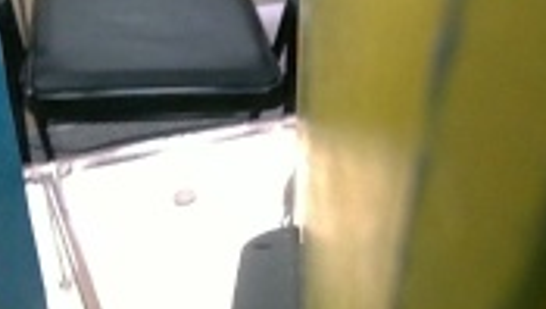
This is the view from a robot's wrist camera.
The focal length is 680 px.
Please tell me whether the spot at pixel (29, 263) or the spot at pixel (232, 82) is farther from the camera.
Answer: spot at pixel (232, 82)
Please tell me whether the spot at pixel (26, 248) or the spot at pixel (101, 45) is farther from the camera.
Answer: spot at pixel (101, 45)
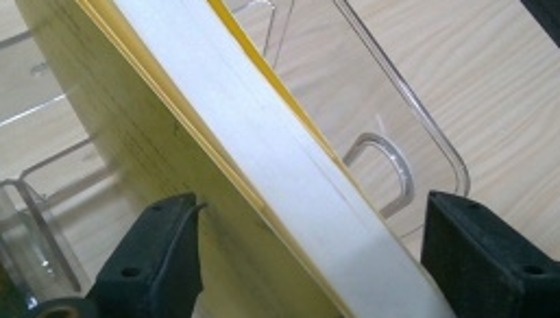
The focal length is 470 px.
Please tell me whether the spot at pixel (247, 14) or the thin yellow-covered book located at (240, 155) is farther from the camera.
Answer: spot at pixel (247, 14)
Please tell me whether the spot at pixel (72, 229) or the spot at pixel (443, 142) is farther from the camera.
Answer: spot at pixel (72, 229)
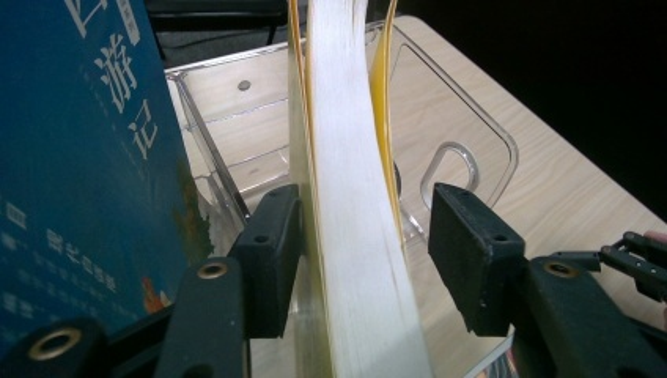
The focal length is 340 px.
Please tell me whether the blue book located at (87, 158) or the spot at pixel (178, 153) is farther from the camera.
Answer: spot at pixel (178, 153)
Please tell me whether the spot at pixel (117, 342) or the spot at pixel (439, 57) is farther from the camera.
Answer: spot at pixel (439, 57)
